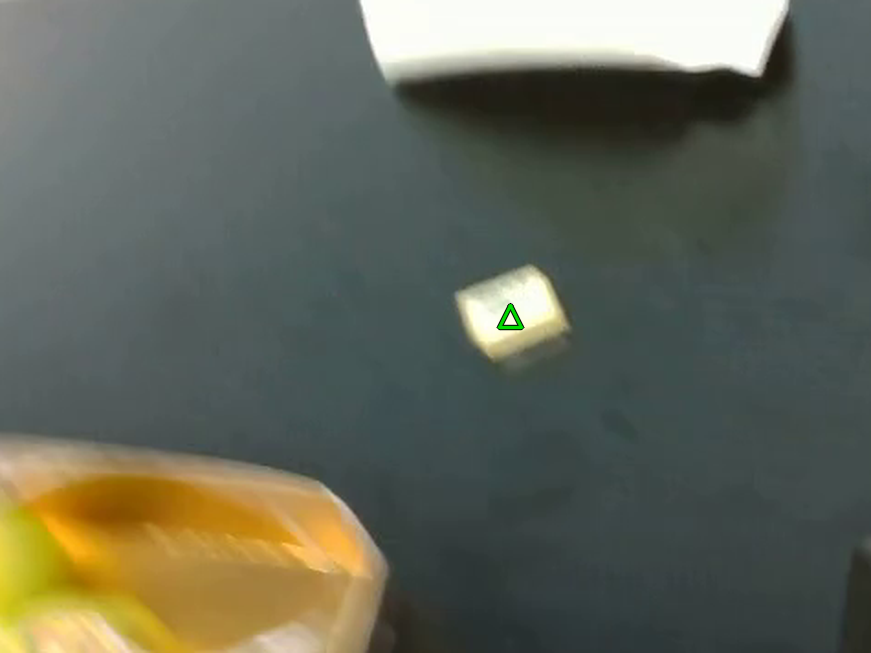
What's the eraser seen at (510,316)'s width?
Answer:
3.8 centimetres
